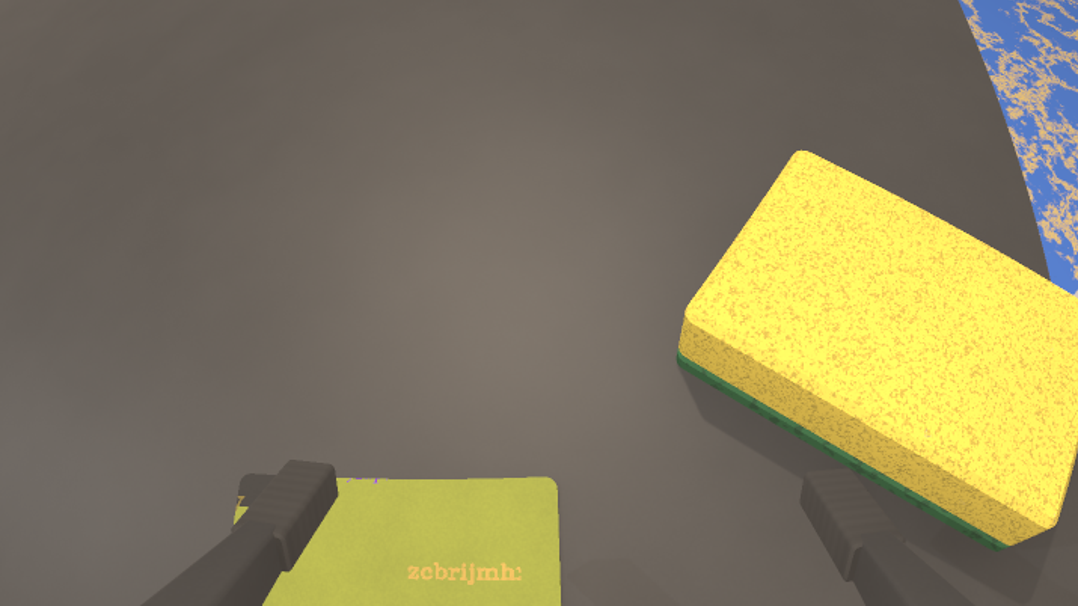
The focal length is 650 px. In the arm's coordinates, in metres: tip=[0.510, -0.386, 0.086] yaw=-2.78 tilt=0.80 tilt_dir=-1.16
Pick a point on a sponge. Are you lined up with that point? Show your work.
Sponge: at (900, 350)
Where the gripper would land, going straight down: (578, 539)
Error right in the picture ≈ 0.077 m
Error up in the picture ≈ 0.033 m
Picture right, in the arm's axes = (cos(yaw), sin(yaw)) = (cos(-2.78), sin(-2.78)) = (-0.935, -0.354)
Picture up, in the arm's axes = (-sin(yaw), cos(yaw)) = (0.354, -0.935)
Move = error right * picture right + error up * picture up = 0.077 * (-0.935, -0.354) + 0.033 * (0.354, -0.935) = (-0.060, -0.058) m
Target = tip + move = (0.510, -0.386) + (-0.060, -0.058) = (0.450, -0.444) m
Distance to move = sqrt((-0.060)^2 + (-0.058)^2) = 0.083 m
Lined up (within 0.02 m)? 0.083 >= 0.02, so no
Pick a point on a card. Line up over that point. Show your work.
Card: at (425, 544)
Where the gripper would land, going straight down: (578, 539)
Error right in the picture ≈ -0.037 m
Error up in the picture ≈ -0.003 m
Picture right, in the arm's axes = (cos(yaw), sin(yaw)) = (cos(-2.78), sin(-2.78)) = (-0.935, -0.354)
Picture up, in the arm's axes = (-sin(yaw), cos(yaw)) = (0.354, -0.935)
Move = error right * picture right + error up * picture up = -0.037 * (-0.935, -0.354) + (-0.003) * (0.354, -0.935) = (0.034, 0.016) m
Target = tip + move = (0.510, -0.386) + (0.034, 0.016) = (0.544, -0.370) m
Distance to move = sqrt(0.034^2 + 0.016^2) = 0.038 m
Lined up to begin with (within 0.02 m)? 0.038 >= 0.02, so no
